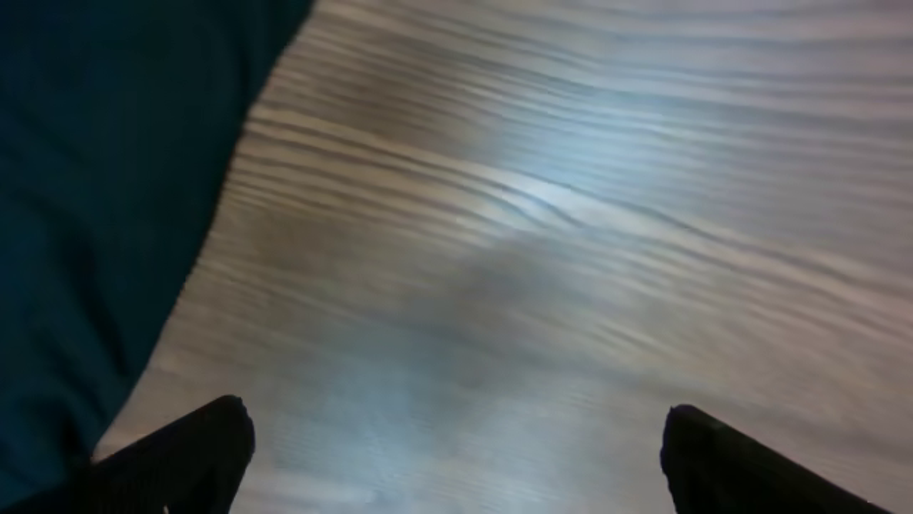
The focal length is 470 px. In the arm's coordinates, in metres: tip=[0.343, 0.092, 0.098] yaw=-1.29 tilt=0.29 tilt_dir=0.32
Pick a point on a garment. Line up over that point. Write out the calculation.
Garment: pixel (107, 186)
Spot straight below the gripper: (459, 294)
Gap right in the image ≈ -0.138 m
Gap up in the image ≈ 0.045 m
Image right, in the arm's axes = (cos(yaw), sin(yaw)) = (cos(-1.29), sin(-1.29)) = (0.277, -0.961)
Image up, in the arm's axes = (-sin(yaw), cos(yaw)) = (0.961, 0.277)
Move = gap right · image right + gap up · image up = -0.138 · (0.277, -0.961) + 0.045 · (0.961, 0.277) = (0.005, 0.145) m
Goal = tip + move = (0.343, 0.092) + (0.005, 0.145) = (0.348, 0.237) m
Distance to move = √(0.005² + 0.145²) = 0.145 m
Lined up to begin with (within 0.02 m)? 0.145 ≥ 0.02, so no
